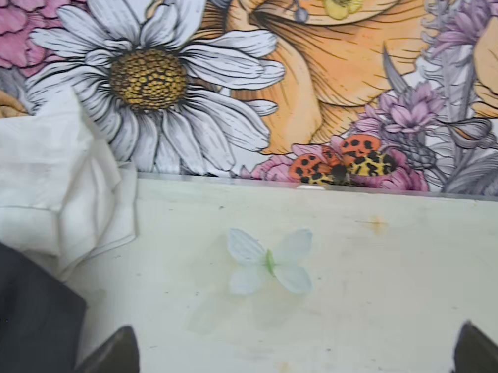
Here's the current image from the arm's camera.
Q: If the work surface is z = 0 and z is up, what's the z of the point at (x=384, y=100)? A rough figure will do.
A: Approx. 12 cm
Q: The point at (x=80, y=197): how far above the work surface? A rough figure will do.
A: Approx. 6 cm
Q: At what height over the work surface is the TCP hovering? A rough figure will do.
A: Approx. 23 cm
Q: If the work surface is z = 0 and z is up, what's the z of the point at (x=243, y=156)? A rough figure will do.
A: Approx. 2 cm
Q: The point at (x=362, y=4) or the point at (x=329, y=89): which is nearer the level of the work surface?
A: The point at (x=329, y=89)
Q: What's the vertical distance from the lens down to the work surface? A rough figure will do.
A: Approx. 33 cm
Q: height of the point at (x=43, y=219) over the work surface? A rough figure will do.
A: Approx. 6 cm
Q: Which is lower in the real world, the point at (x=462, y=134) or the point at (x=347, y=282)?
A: The point at (x=347, y=282)
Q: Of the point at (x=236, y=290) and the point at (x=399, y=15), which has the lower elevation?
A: The point at (x=236, y=290)
